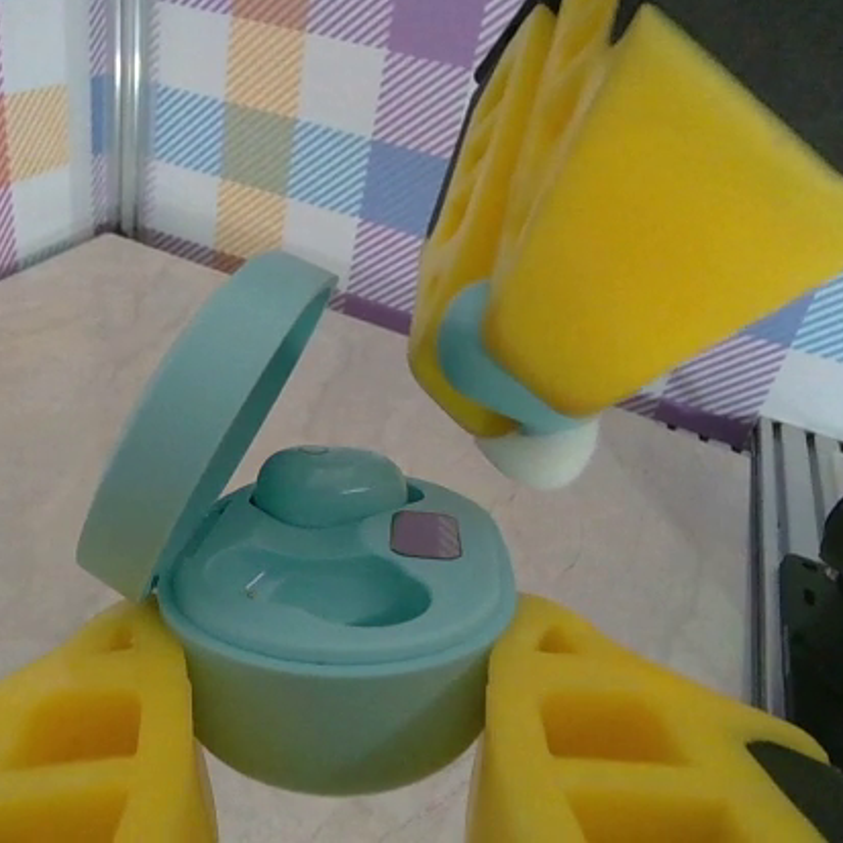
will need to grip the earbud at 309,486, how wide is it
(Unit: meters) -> 0.010 meters
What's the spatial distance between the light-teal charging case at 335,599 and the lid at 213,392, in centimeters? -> 2.9 centimeters
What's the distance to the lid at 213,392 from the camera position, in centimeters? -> 8.3 centimeters
